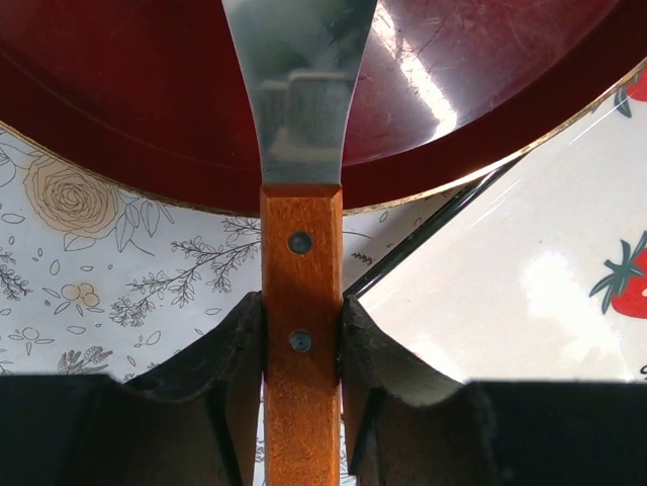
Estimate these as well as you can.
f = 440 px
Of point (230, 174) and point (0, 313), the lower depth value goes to point (230, 174).
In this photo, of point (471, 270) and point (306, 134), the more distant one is point (471, 270).
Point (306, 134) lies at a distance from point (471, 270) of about 0.118 m.
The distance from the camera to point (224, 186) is 0.165 m.
